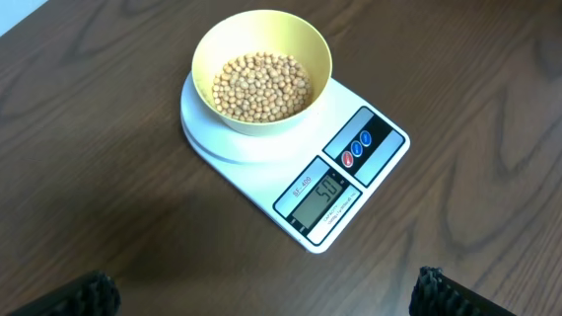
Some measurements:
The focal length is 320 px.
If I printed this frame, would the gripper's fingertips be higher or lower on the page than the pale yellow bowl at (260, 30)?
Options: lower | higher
lower

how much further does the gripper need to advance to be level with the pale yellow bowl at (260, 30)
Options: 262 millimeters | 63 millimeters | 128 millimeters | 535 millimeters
262 millimeters

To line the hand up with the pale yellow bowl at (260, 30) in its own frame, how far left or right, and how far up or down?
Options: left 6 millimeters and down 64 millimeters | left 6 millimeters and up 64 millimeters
left 6 millimeters and up 64 millimeters

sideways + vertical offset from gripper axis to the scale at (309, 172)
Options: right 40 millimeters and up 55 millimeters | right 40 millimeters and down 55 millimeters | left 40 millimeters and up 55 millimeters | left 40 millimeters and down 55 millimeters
right 40 millimeters and down 55 millimeters

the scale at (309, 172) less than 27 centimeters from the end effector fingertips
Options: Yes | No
Yes

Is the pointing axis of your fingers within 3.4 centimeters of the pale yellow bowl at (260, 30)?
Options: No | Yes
No

